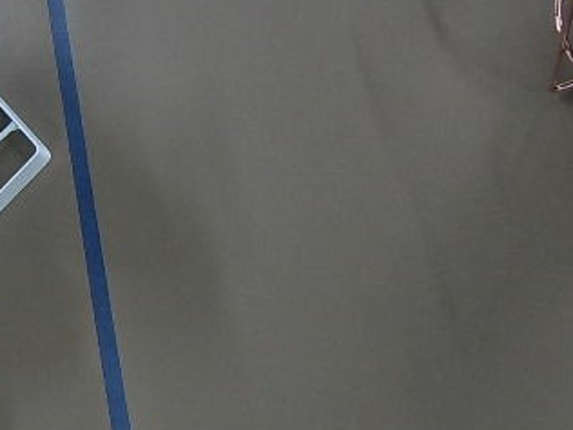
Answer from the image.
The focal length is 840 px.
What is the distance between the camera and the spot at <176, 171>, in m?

0.450

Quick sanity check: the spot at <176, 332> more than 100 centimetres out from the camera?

no

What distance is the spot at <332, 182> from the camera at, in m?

0.430

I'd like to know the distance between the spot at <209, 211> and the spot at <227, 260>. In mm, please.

28

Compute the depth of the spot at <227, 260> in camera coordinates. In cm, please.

43.3

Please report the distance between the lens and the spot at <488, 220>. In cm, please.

40.9

